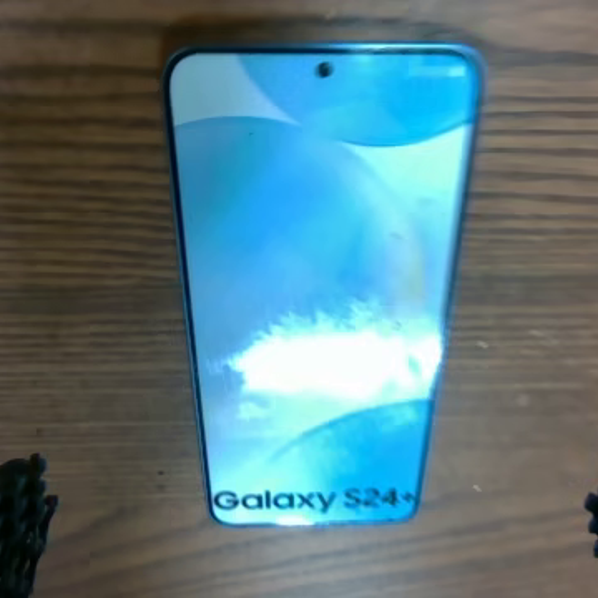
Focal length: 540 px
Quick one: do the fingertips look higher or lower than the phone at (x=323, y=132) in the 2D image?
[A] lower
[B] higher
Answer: A
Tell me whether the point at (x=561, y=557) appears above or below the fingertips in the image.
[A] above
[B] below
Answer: B
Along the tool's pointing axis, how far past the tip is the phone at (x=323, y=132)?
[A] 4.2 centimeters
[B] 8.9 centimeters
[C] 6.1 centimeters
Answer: C
